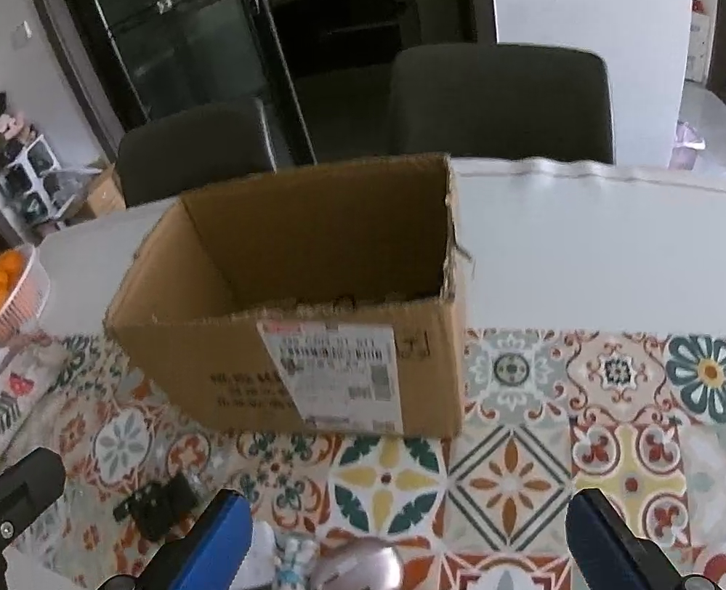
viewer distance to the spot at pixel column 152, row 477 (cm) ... 35.9
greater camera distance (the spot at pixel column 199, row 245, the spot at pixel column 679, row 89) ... spot at pixel column 679, row 89
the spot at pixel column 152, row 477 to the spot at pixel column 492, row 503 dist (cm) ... 30.1
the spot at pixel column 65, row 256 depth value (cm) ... 73.6
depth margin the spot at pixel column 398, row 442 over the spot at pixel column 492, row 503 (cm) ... 5.2
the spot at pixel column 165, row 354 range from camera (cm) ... 28.2
